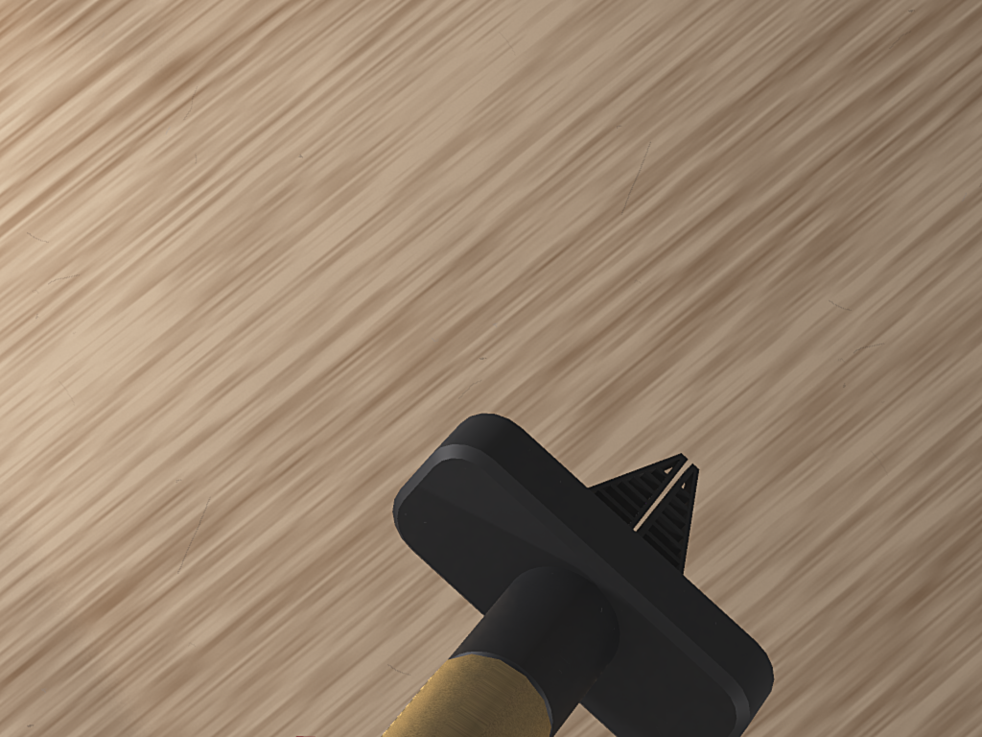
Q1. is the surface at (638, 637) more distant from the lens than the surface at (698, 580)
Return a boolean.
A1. false

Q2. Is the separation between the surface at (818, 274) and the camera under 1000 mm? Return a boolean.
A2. false

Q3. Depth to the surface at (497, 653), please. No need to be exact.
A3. 1034 mm

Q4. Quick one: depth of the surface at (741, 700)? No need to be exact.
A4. 1078 mm

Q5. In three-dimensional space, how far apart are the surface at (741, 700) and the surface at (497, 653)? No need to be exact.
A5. 94 mm

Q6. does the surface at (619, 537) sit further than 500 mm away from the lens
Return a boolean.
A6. true

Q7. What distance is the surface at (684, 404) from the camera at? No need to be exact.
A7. 1372 mm

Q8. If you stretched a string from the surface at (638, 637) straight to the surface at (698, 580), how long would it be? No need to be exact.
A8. 274 mm

